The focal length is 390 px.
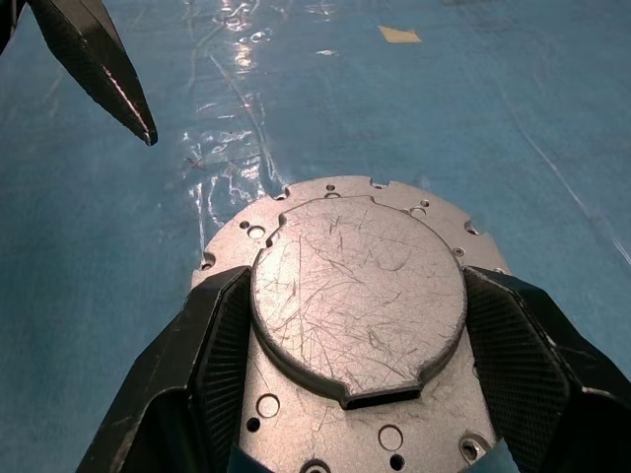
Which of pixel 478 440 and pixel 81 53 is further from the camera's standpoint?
pixel 81 53

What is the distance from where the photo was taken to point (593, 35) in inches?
11.54

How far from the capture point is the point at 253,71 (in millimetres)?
255

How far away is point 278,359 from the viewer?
0.085m

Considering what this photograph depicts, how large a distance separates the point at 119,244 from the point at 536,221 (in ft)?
0.618

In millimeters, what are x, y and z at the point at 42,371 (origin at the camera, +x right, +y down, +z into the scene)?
(-96, 48, 138)

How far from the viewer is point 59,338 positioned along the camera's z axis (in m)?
0.146

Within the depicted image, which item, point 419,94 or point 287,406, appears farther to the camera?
point 419,94

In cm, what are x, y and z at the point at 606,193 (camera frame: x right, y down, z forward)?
(14.5, -2.2, 19.0)

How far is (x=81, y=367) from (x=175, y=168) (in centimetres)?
10.3

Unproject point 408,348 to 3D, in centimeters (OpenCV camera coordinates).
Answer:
(2.1, 2.4, 8.5)

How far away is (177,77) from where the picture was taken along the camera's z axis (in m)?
0.251

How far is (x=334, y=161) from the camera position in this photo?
202mm

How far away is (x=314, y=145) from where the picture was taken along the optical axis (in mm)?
210

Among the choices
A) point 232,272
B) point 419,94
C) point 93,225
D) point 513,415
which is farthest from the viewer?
point 419,94

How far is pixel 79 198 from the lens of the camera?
0.619ft

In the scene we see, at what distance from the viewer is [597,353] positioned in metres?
0.065

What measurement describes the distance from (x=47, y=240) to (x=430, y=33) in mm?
284

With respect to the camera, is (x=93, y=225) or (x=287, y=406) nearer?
(x=287, y=406)

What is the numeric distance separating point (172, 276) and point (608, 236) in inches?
7.57

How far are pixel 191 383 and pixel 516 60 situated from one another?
301mm

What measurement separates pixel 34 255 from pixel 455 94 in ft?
0.799

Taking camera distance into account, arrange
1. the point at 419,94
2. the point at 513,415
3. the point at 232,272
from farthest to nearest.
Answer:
the point at 419,94
the point at 232,272
the point at 513,415
